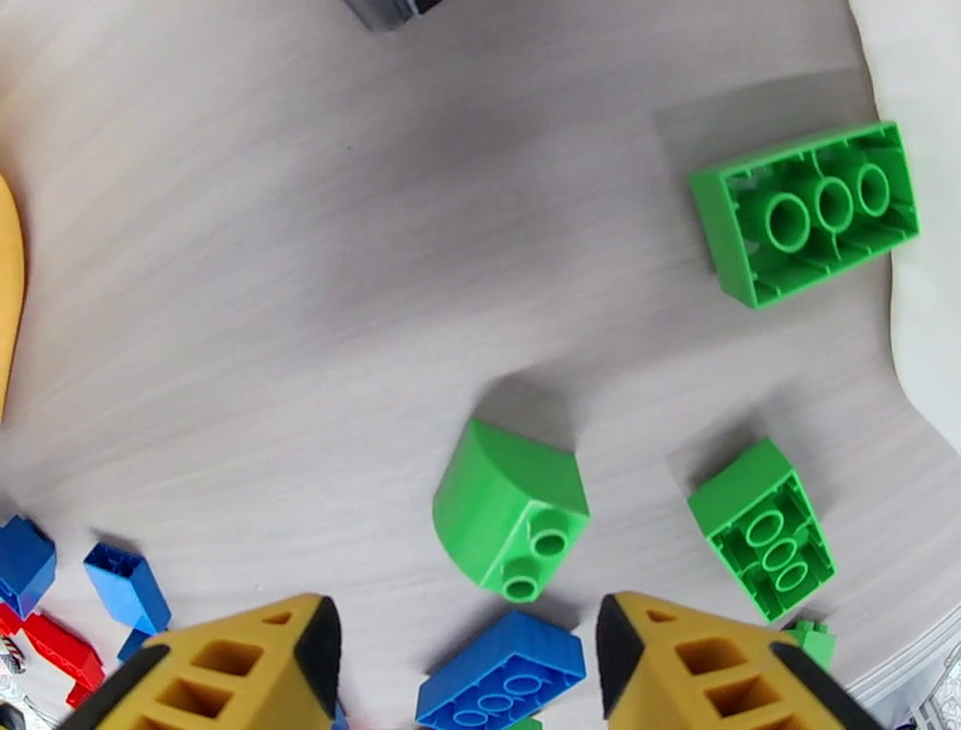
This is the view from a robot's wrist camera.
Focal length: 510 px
- Pulled directly away from the camera, would the green lego near <799, 211> lead the way ahead of the bright green brick near <816, 640>?
= no
- With the camera's rightward direction counted as positive, is the sideways correction the gripper needs to line up with the bright green brick near <816, 640> negative or positive?
= positive
- If I poke the bright green brick near <816, 640> on its right side, will it slide toward the centre of the photo?
= yes
- A crop window starts centred on the image; to move it farther from the green lego near <799, 211>, should it slide left or right?
= left
- To put the green lego near <799, 211> at the image centre by sliding the object itself, should it move left or right?
= left
